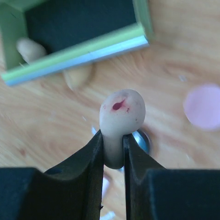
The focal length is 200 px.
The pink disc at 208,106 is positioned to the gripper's right.
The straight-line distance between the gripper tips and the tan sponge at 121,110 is three centimetres.
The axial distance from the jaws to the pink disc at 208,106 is seven centimetres.
